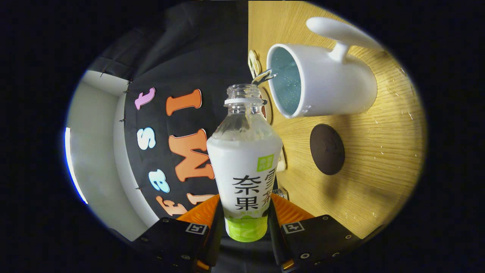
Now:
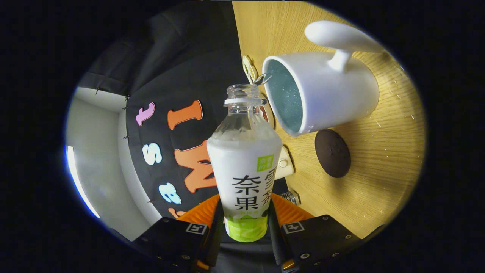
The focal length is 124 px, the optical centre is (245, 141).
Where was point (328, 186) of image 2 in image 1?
[319, 184]
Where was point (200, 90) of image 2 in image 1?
[202, 79]
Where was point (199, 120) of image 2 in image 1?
[198, 108]
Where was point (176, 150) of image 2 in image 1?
[171, 136]
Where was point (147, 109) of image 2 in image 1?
[147, 94]
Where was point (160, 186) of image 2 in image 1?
[150, 173]
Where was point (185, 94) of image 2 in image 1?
[187, 82]
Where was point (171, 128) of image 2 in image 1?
[168, 114]
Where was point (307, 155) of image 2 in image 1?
[301, 151]
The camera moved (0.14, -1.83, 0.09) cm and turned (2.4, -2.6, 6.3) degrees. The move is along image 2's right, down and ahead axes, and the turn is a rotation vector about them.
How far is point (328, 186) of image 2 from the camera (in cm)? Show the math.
Match in image 1: (319, 184)
Lens distortion: too large to triangulate
Depth by eye: about 25.6 cm
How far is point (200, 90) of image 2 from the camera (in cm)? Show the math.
Match in image 1: (202, 79)
Lens distortion: too large to triangulate
Depth by eye: about 76.3 cm
